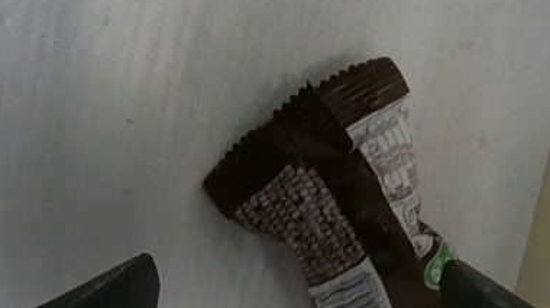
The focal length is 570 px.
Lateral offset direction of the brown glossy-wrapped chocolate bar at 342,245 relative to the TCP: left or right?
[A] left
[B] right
[B]

